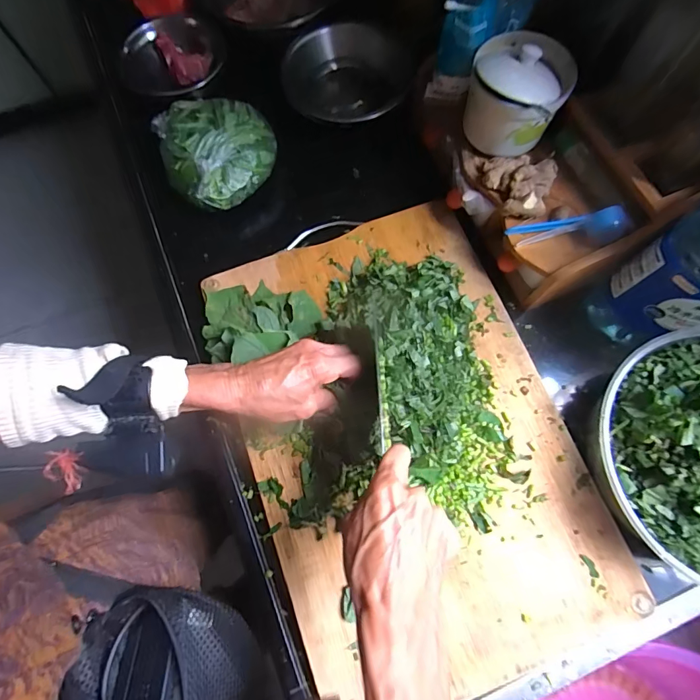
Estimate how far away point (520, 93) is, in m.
0.394
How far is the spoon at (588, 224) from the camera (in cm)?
42.8
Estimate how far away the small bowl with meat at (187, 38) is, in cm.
59.1
